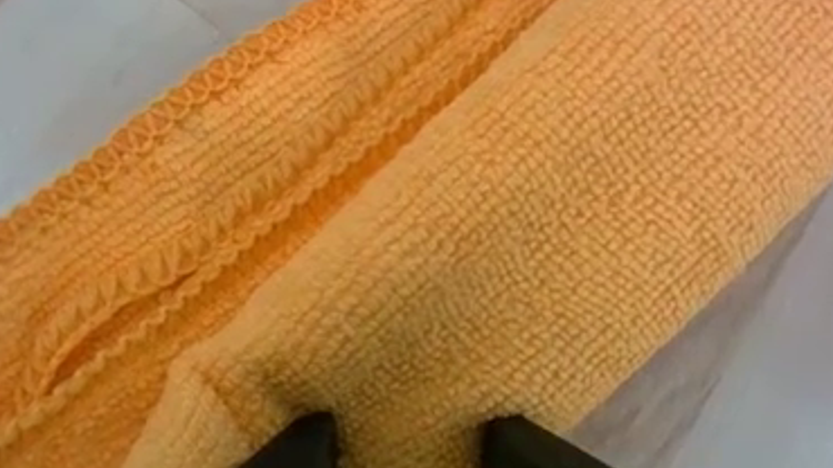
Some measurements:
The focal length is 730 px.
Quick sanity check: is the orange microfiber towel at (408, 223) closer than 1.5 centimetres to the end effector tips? no
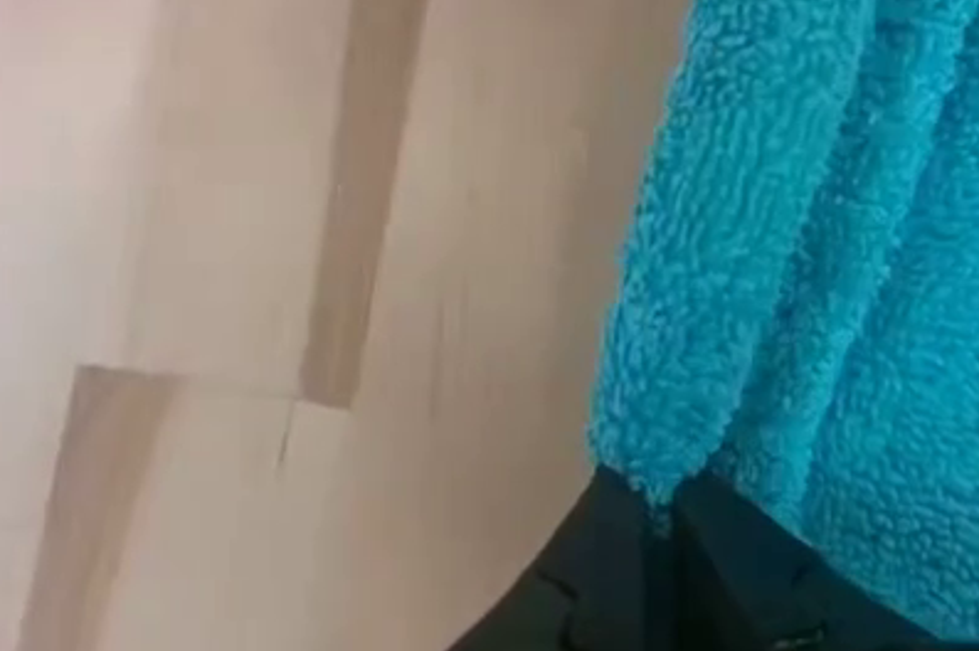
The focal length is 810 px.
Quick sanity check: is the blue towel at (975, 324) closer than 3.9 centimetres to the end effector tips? no
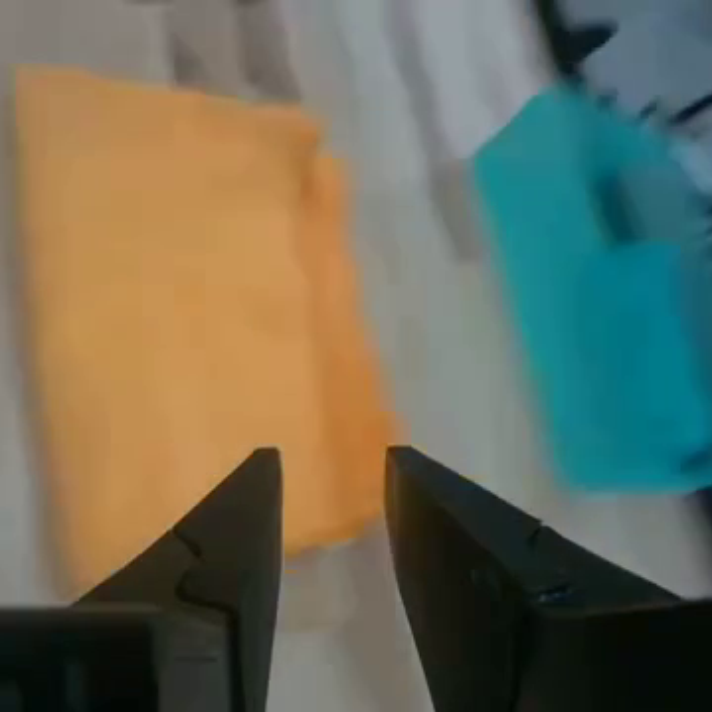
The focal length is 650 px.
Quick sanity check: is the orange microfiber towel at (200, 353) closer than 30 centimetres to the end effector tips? yes
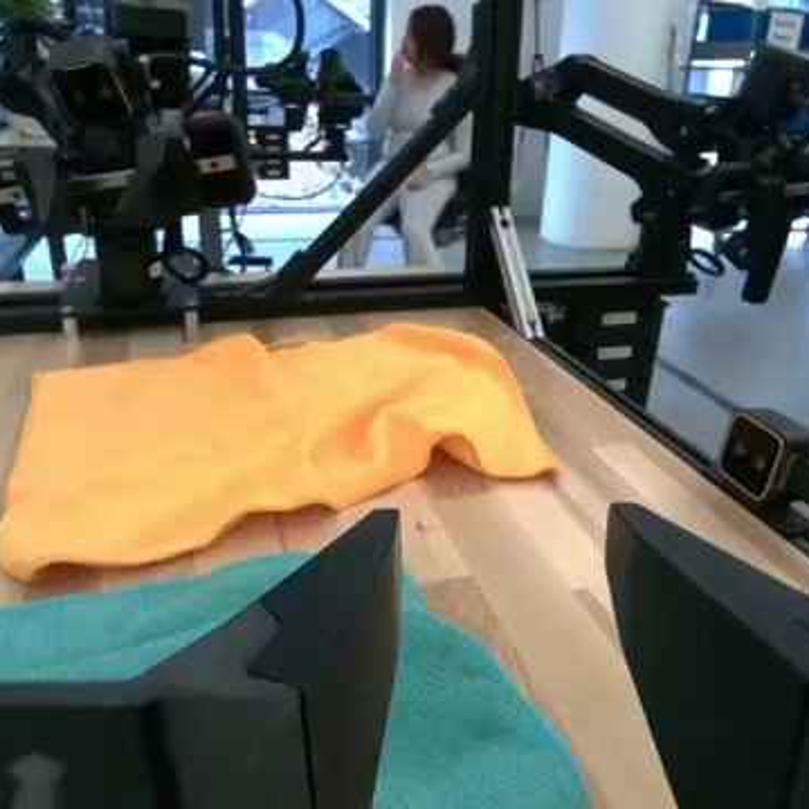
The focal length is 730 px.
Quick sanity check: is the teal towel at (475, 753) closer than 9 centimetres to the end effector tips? no
